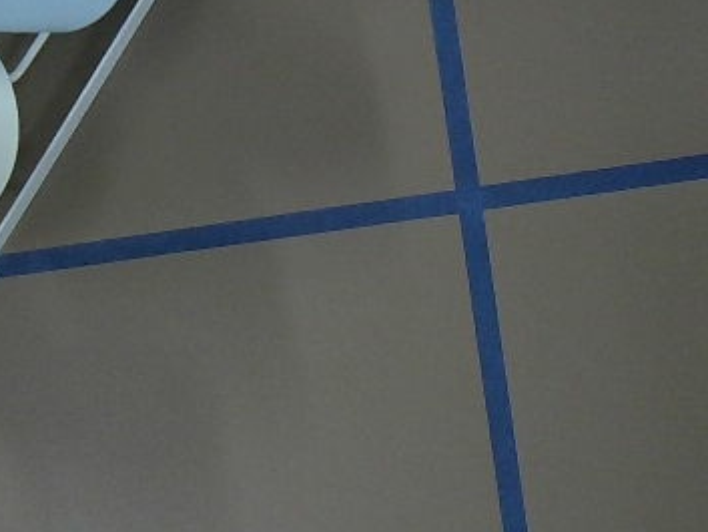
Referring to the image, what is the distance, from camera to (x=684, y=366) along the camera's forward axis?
392 millimetres

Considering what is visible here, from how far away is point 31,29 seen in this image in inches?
11.13

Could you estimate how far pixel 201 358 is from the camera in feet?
1.298

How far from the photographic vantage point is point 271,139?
0.386 metres

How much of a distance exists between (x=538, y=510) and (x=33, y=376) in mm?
221

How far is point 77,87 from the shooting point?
15.07 inches

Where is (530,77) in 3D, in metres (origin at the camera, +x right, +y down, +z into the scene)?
(0.072, -0.077, 0.381)

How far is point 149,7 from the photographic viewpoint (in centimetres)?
38.1

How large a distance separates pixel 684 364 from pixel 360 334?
0.434 ft

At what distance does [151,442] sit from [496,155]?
189 mm

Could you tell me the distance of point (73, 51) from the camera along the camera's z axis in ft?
1.250

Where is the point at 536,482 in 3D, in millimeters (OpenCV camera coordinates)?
(75, 90, 398)

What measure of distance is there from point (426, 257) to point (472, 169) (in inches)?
1.61

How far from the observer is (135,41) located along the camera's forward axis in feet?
1.256

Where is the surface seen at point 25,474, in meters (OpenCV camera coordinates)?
(-0.143, 0.091, 0.402)

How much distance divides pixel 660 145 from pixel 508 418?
12.7 centimetres

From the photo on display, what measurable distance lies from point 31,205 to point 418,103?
17.0 centimetres

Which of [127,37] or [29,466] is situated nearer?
[127,37]

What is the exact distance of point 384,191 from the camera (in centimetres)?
38.7
